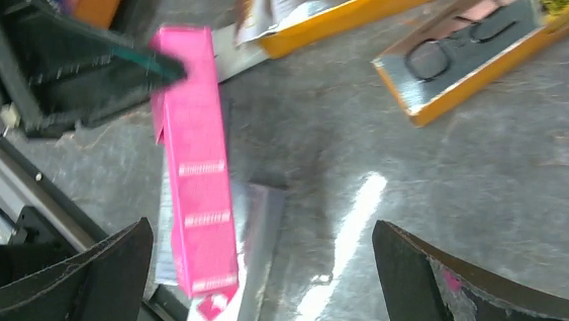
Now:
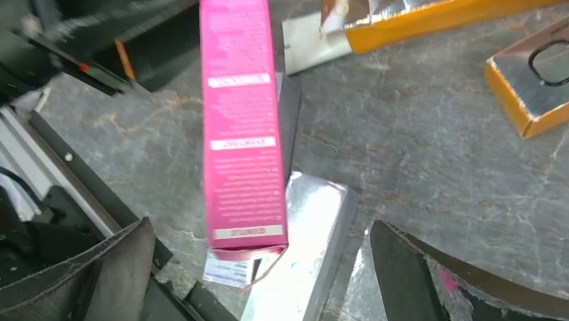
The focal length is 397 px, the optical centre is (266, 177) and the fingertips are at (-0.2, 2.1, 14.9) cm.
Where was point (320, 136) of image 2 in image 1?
[250, 139]
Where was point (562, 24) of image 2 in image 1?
[430, 24]
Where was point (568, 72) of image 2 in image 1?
[436, 68]
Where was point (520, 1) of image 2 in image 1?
[404, 0]
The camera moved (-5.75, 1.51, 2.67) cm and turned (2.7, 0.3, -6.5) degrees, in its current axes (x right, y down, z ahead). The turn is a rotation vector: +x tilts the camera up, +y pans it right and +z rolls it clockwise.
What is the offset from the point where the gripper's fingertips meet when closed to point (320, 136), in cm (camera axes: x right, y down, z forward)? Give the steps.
Match in image 1: (250, 139)
Lens distortion: small
Without the rotation = (250, 139) rotated by (-2.7, -0.3, 6.5) degrees = (251, 156)
Shift in x = 251 - 320 = -69 px
Pixels from centre = 251 - 266 = -15 px
Depth = (focal length × move right - pixels from centre × move ahead) / shift = (397 × (-5.75) - (-15) × 2.67) / (-69) = (-2282.75 - (-40.05)) / (-69) = -2242.7 / (-69) = 32.5 cm
Right of the camera = (x - centre x) × depth / focal length = (320 - 266) × 32.5 / 397 = 4.4 cm
Down from the camera = (y - centre y) × depth / focal length = (136 - 177) × 32.5 / 397 = -3.4 cm
From the fingertips = (right, down, depth) - fingertips = (4.4, -3.4, 32.5) - (-0.2, 2.1, 14.9) = (4.6, -5.5, 17.6) cm
Would the fingertips close on that exact spot? no
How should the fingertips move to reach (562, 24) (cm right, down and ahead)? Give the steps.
Match in image 1: (430, 24)
Lens distortion: small
Without the rotation = (430, 24) rotated by (-2.7, -0.3, 6.5) degrees = (440, 64)
Shift in x = 440 - 562 = -122 px
Pixels from centre = 440 - 266 = 174 px
Depth = (focal length × move right - pixels from centre × move ahead) / shift = (397 × (-5.75) - 174 × 2.67) / (-122) = (-2282.75 - 464.58) / (-122) = -2747.33 / (-122) = 22.5 cm
Right of the camera ≈ 17.0 cm
Down from the camera ≈ -8.7 cm
From the fingertips = (right, down, depth) - fingertips = (17.0, -8.7, 22.5) - (-0.2, 2.1, 14.9) = (17.2, -10.8, 7.6) cm
Would the fingertips close on that exact spot? no
